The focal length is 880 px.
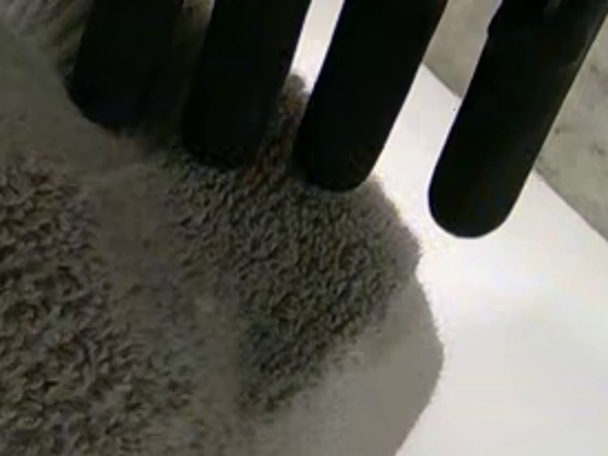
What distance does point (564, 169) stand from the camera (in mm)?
547

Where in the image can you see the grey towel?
[129,399]

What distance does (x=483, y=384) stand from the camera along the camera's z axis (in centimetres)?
25.0

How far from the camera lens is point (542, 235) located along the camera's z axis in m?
0.433

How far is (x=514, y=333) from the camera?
0.296m

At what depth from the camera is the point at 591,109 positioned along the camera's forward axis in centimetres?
53.7

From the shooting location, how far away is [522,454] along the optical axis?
0.766 ft
